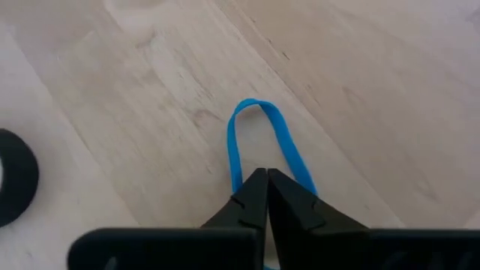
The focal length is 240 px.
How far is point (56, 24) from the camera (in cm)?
10.2
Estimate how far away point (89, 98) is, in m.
0.10
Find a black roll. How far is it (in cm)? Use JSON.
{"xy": [15, 176], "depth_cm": 9.3}
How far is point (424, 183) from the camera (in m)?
0.09
